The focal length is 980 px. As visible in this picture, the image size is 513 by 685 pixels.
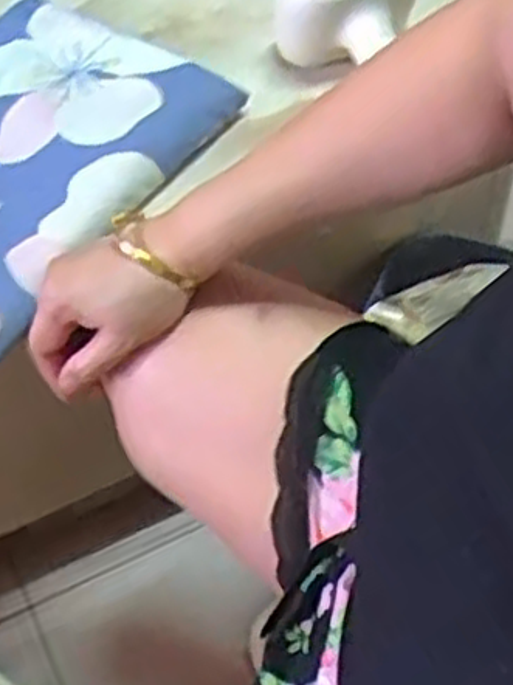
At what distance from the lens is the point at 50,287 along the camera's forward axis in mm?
600

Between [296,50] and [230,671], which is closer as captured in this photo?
[296,50]

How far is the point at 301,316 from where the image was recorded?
622 millimetres

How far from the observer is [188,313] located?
1.998ft

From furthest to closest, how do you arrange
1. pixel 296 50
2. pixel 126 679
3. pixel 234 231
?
pixel 126 679
pixel 296 50
pixel 234 231

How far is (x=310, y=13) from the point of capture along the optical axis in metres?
0.83

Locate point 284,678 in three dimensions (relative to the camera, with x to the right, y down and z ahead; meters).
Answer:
(0.014, 0.175, 0.516)

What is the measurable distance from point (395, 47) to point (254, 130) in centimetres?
27.8

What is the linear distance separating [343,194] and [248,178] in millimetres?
55

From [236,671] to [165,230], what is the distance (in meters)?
0.58

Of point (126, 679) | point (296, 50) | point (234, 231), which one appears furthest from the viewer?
point (126, 679)

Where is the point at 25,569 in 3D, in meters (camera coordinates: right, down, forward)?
(-0.252, 0.248, 1.059)

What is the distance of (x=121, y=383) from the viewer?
0.61 meters

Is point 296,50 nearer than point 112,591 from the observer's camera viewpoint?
Yes

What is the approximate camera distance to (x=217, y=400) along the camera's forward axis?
608 mm

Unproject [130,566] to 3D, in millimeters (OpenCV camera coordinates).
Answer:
(-138, 246, 1072)

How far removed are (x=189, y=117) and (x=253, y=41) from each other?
0.12 metres

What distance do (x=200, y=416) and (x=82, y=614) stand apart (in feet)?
1.69

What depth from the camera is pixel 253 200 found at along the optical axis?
1.855 ft

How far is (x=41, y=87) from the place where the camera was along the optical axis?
81.8 centimetres

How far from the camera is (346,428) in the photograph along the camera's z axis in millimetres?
590

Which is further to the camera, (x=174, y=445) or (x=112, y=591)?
(x=112, y=591)

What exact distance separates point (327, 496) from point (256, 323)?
11.5 cm
